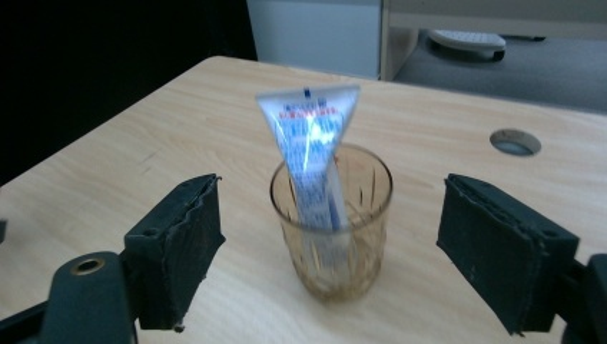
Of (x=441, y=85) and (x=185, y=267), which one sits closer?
(x=185, y=267)

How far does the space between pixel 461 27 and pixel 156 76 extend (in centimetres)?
126.8

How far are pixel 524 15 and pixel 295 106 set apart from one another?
4.047ft

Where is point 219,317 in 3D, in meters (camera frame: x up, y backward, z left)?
(-0.114, -0.244, 0.065)

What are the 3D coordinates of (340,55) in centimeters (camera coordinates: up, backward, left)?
(50.0, -131.9, -16.1)

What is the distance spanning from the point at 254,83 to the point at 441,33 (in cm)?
151.4

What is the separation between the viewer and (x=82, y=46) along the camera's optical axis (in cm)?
109.7

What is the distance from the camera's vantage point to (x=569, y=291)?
0.061m

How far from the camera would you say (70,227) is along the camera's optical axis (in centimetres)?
33.5

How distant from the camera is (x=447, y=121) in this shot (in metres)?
0.385

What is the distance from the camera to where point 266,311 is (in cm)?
24.2

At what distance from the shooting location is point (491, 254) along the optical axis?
0.074 metres

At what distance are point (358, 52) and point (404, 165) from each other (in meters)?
1.060

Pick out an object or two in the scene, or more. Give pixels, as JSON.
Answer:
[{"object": "glass", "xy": [331, 228]}]

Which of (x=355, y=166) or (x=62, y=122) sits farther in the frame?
(x=62, y=122)

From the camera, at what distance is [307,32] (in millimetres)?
1320

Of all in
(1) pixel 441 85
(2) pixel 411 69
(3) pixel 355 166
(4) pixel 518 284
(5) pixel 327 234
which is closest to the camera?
(4) pixel 518 284

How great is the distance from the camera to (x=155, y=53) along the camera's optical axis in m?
1.342
